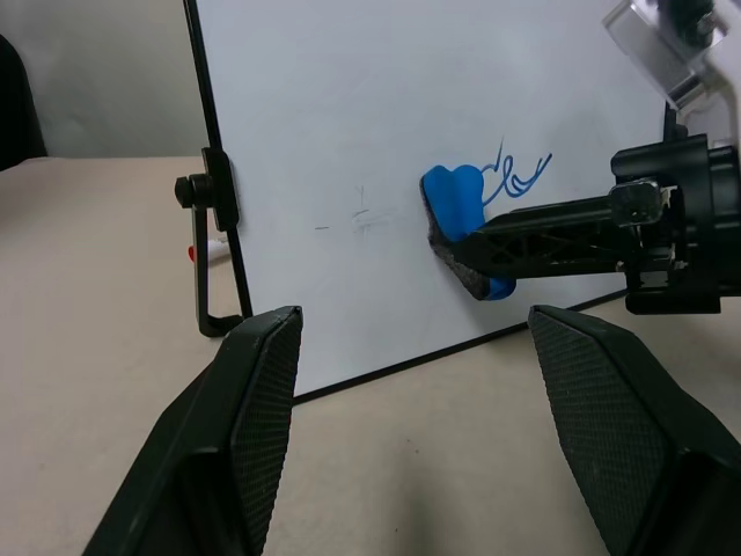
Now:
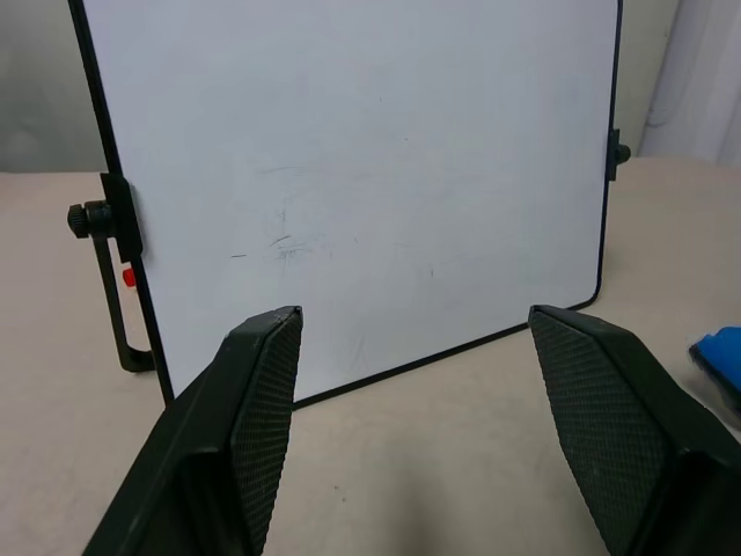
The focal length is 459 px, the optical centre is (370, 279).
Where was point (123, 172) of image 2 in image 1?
[222, 146]
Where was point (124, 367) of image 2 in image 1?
[202, 332]
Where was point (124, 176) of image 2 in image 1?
[223, 150]
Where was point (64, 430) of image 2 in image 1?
[153, 387]
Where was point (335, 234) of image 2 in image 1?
[408, 210]
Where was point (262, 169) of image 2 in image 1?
[345, 146]
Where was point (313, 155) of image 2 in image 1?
[391, 134]
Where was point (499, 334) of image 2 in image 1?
hidden
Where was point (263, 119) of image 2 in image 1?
[348, 99]
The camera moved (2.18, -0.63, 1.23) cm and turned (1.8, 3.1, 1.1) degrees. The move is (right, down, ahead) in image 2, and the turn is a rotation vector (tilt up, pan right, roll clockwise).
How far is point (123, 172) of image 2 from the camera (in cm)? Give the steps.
In image 1: (222, 146)
Lens distortion: small
Corrected for the turn = (222, 146) rotated by (-1.8, -3.1, -1.1) degrees = (193, 162)
Parallax in x = 193 - 123 = 70 px
Pixels from centre = 193 - 370 = -177 px
Depth = (focal length * move right - pixels from centre * move ahead) / parallax = (459 * 2.18 - (-177) * 1.23) / 70 = (1000.62 - (-217.71)) / 70 = 1218.33 / 70 = 17.4 cm
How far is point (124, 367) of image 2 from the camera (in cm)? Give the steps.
In image 1: (202, 332)
Lens distortion: small
Corrected for the turn = (202, 332) rotated by (-1.8, -3.1, -1.1) degrees = (174, 352)
Parallax in x = 174 - 124 = 50 px
Pixels from centre = 174 - 370 = -196 px
Depth = (focal length * move right - pixels from centre * move ahead) / parallax = (459 * 2.18 - (-196) * 1.23) / 50 = (1000.62 - (-241.08)) / 50 = 1241.7 / 50 = 24.8 cm
